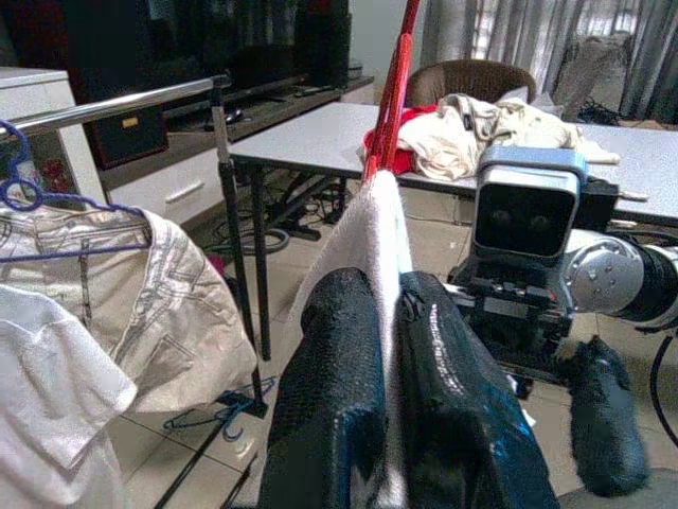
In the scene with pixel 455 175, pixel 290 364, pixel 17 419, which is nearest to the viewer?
pixel 290 364

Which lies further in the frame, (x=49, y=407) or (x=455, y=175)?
(x=455, y=175)

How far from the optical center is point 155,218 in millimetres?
569

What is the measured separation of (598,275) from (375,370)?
0.258 metres

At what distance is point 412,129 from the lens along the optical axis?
35.88 inches

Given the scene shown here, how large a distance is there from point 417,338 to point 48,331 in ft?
1.620

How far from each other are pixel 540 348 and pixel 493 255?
4.8 cm

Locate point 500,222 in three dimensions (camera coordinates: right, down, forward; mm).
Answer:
(72, -16, 192)

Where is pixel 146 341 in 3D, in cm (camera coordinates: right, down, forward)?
(-27.9, 11.9, 60.4)

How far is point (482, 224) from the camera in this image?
197 mm

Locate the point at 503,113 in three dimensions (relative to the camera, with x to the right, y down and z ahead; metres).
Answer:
(0.360, -0.322, 0.944)

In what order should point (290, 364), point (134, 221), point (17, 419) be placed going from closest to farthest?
point (290, 364)
point (17, 419)
point (134, 221)

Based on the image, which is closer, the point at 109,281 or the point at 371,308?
the point at 371,308

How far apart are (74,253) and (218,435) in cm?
73.9

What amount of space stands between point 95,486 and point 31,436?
0.412 ft

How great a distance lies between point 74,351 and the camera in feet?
1.496

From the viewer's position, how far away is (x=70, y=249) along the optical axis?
56.1 cm

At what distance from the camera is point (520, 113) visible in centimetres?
94.5

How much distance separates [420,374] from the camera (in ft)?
0.215

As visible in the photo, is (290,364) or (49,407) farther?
(49,407)

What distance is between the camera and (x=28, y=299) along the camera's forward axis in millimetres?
427

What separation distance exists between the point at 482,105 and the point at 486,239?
0.887 m

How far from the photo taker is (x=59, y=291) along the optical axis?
0.591 m
